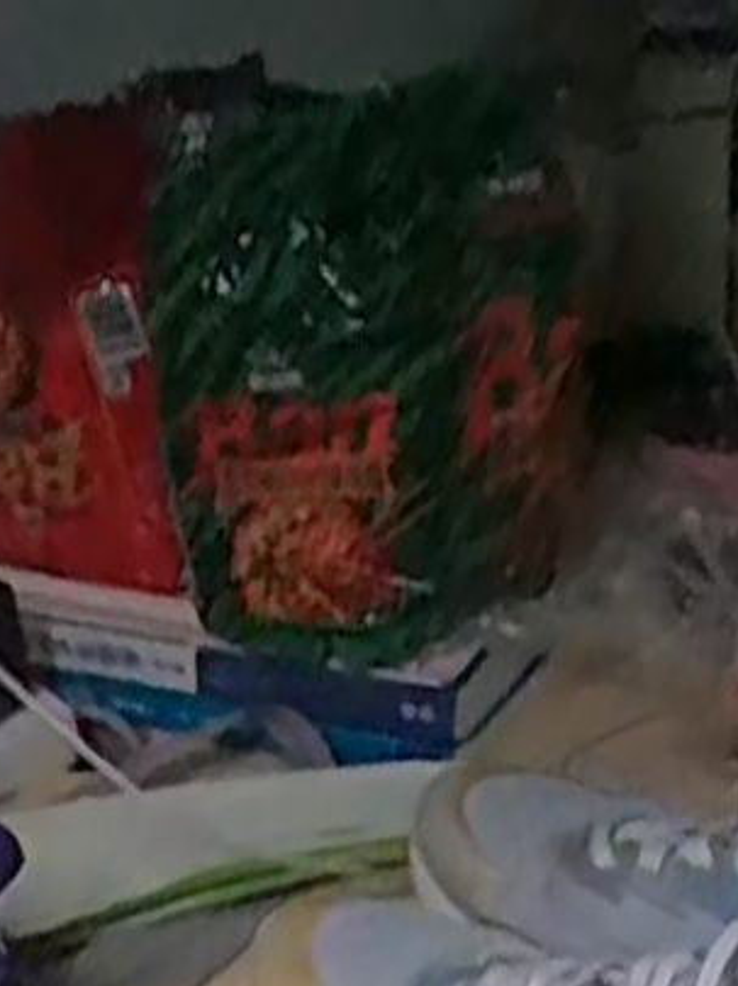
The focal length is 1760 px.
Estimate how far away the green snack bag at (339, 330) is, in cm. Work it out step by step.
Endpoints: (377, 86), (377, 668)
Actual span ≈ 24.6 cm
Apparent span = 668 - 86 = 582 px
Distance = focal length × actual span / apparent span = 1760 × 24.6 / 582 = 74.4 cm
